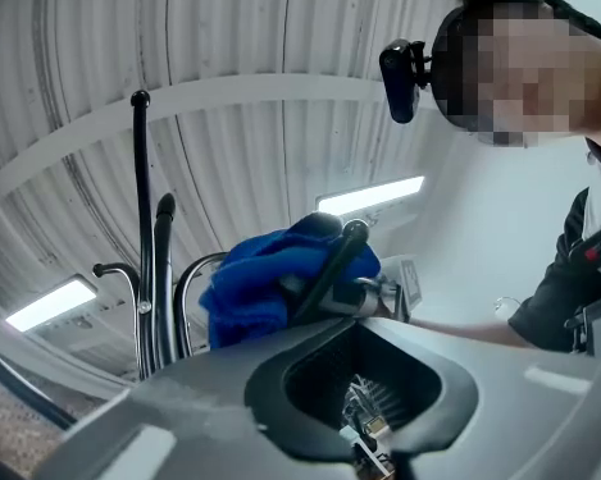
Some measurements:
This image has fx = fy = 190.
distance from camera to the spot at pixel (469, 219) (metres):
1.90
camera-to-spot at pixel (388, 142) distance (metres):
1.86
the spot at pixel (388, 142) to the spot at pixel (436, 278) dist (metres):
2.45
distance from camera to the spot at pixel (522, 209) (metres):
1.22
the spot at pixel (259, 146) camera range (metres):
1.46
